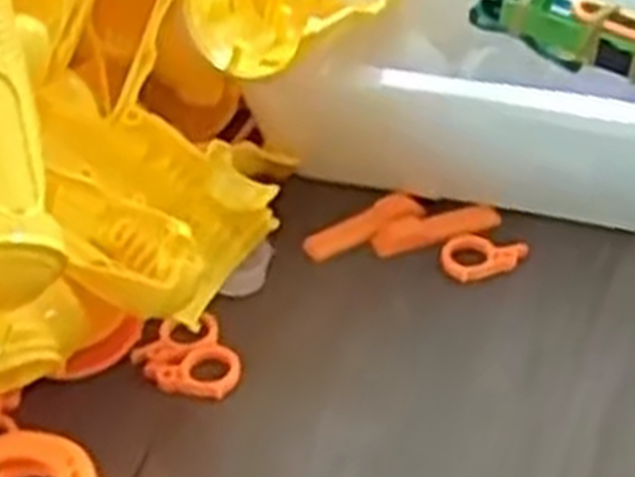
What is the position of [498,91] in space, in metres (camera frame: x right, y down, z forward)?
(0.075, -0.061, 0.523)

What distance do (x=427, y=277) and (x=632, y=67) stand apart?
128 mm

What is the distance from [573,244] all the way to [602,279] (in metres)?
0.021

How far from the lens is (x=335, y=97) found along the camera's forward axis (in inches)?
22.15

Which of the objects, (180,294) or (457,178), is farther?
(457,178)

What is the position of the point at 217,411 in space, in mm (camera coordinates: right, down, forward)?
(-40, 69, 514)

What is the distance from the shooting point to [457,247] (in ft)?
1.888

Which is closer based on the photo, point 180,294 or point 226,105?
point 180,294

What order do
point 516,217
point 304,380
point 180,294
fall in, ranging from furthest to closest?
point 516,217 → point 304,380 → point 180,294

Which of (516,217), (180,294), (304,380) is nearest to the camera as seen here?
(180,294)

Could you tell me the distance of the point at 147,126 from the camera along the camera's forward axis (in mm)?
497

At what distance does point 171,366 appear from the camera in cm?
52.6

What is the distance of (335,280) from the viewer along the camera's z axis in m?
0.570

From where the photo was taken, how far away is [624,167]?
0.529m

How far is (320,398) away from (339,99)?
0.132 m

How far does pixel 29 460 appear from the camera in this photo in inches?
18.42

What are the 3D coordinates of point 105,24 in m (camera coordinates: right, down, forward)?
(-0.101, -0.102, 0.609)

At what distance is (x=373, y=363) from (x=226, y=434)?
74 millimetres

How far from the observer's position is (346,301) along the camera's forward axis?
562 mm

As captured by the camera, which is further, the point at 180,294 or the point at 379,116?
the point at 379,116

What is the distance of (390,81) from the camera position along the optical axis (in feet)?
1.766

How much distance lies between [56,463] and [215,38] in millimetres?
184

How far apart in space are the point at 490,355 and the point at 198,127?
0.629ft
